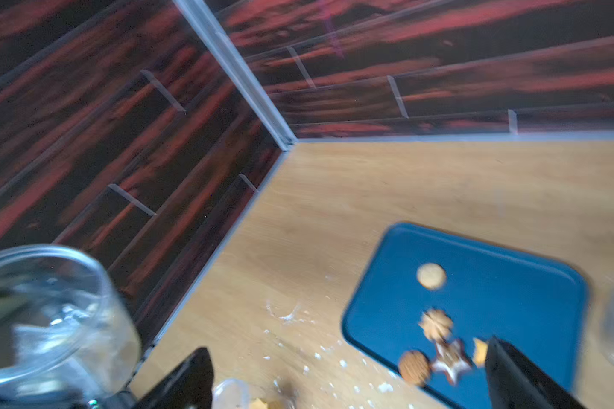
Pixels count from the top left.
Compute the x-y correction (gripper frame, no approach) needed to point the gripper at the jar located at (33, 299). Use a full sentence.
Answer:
To center the jar located at (33, 299) on the tool axis, the gripper moves 0.218 meters left and 0.060 meters down.
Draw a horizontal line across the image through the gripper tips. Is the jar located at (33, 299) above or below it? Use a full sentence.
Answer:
The jar located at (33, 299) appears above the gripper tips in the image.
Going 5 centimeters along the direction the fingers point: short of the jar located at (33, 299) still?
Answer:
Yes
